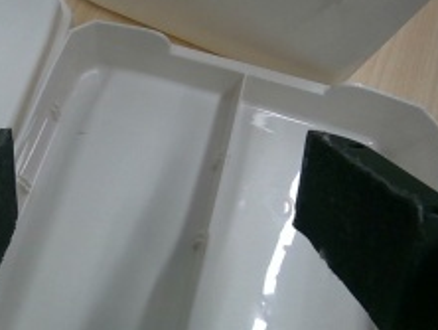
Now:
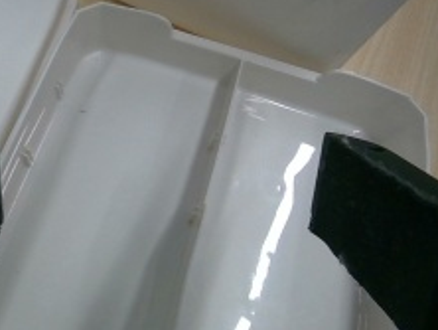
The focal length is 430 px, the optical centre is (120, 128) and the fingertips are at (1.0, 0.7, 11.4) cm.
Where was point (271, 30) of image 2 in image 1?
[275, 43]
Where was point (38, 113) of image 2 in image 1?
[34, 138]
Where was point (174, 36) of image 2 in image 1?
[173, 52]
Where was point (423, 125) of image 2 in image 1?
out of view
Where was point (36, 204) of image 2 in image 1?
[36, 231]
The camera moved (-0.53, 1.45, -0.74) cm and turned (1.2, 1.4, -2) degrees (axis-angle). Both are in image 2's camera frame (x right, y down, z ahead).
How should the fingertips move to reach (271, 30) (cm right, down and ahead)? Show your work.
In image 1: (275, 43)
Lens distortion: small
Corrected for the turn = (275, 43) rotated by (-1.2, -1.4, 2) degrees = (265, 58)
Disparity in y = 58 - 30 = 28 px
Pixels from centre = 58 - 128 = -70 px
Depth = (focal length × move down - pixels from centre × move ahead) / disparity = (430 × 1.45 - (-70) × (-0.74)) / 28 = (623.5 - 51.8) / 28 = 571.7 / 28 = 20.4 cm
Right of the camera = (x - centre x) × depth / focal length = (271 - 120) × 20.4 / 430 = 7.2 cm
Down from the camera = (y - centre y) × depth / focal length = (30 - 128) × 20.4 / 430 = -4.6 cm
From the fingertips = (right, down, depth) - fingertips = (7.2, -4.6, 20.4) - (1.0, 0.7, 11.4) = (6.2, -5.3, 9.0) cm
Between the fingers? no
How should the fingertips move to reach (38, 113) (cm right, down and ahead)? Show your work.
In image 1: (34, 138)
Lens distortion: small
Corrected for the turn = (34, 138) rotated by (-1.2, -1.4, 2) degrees = (23, 144)
Disparity in y = 144 - 113 = 31 px
Pixels from centre = 144 - 128 = 16 px
Depth = (focal length × move down - pixels from centre × move ahead) / disparity = (430 × 1.45 - 16 × (-0.74)) / 31 = (623.5 - (-11.84)) / 31 = 635.34 / 31 = 20.5 cm
Right of the camera = (x - centre x) × depth / focal length = (38 - 120) × 20.5 / 430 = -3.9 cm
Down from the camera = (y - centre y) × depth / focal length = (113 - 128) × 20.5 / 430 = -0.7 cm
From the fingertips = (right, down, depth) - fingertips = (-3.9, -0.7, 20.5) - (1.0, 0.7, 11.4) = (-4.9, -1.4, 9.1) cm
Between the fingers? no
